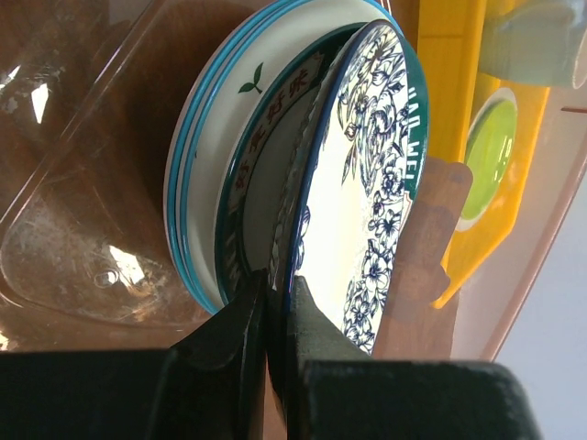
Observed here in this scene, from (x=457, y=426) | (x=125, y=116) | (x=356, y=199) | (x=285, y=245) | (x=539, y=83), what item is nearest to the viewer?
(x=457, y=426)

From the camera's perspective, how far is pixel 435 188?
310 millimetres

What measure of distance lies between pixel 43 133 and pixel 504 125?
1.573ft

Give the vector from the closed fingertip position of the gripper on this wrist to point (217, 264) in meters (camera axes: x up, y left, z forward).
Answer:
(0.006, 0.028, 0.010)

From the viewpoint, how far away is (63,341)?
0.199 m

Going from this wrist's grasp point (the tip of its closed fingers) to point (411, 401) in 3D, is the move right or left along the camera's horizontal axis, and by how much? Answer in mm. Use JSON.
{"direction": "right", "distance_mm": 18}

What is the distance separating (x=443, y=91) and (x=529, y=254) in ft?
0.520

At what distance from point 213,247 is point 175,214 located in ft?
0.070

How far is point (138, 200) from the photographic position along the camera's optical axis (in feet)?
0.661

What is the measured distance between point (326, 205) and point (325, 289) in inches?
1.98

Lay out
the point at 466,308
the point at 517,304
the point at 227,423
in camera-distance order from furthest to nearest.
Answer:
the point at 466,308, the point at 517,304, the point at 227,423

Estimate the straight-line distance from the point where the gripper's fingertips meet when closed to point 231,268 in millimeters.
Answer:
27

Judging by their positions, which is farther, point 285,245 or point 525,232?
point 525,232

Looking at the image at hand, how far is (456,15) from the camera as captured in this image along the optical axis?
0.947ft

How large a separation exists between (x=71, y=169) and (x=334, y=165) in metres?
0.130

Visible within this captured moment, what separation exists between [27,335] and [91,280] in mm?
39

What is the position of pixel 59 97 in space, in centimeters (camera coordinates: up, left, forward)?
(5.7, 11.0, 16.1)

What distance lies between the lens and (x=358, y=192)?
0.222 meters

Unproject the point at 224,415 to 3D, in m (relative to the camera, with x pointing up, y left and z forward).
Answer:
(-0.033, 0.013, 0.062)

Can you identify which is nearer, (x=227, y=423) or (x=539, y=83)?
(x=227, y=423)

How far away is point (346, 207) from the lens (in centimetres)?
21.1

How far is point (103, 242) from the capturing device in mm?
196

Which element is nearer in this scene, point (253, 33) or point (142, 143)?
point (253, 33)

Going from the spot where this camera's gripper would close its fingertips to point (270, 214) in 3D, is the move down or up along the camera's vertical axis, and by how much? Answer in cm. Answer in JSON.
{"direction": "up", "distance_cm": 2.8}

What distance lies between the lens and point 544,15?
0.354 meters

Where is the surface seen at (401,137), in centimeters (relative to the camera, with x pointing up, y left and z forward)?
(6.0, -7.1, 24.9)

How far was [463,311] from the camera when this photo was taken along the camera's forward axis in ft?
2.501
